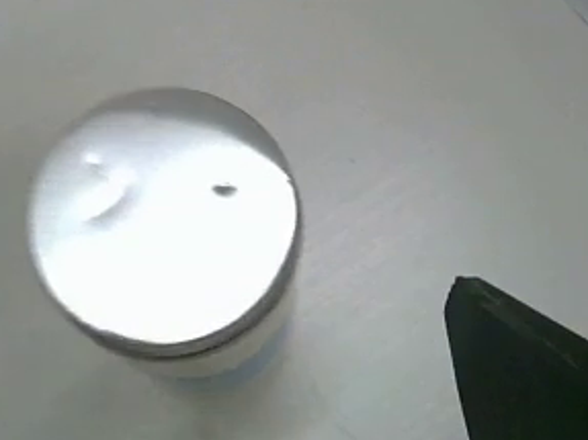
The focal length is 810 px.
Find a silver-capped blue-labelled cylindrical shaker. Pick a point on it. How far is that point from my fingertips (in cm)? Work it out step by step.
Where the fingertips would meet: at (214, 302), depth ≈ 14.9 cm
Silver-capped blue-labelled cylindrical shaker: at (162, 205), depth ≈ 16.9 cm
Ahead = object depth - fingertip depth = 16.9 - 14.9 = 2.0 cm
Right of the fingertips ≈ -1.1 cm
Down from the fingertips ≈ -1.8 cm
Distance = √(ahead² + right² + down²) = √(2.0² + (-1.1)² + (-1.8)²) = 2.9 cm
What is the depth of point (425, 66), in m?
0.345
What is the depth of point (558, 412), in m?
0.097
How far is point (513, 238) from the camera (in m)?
0.319
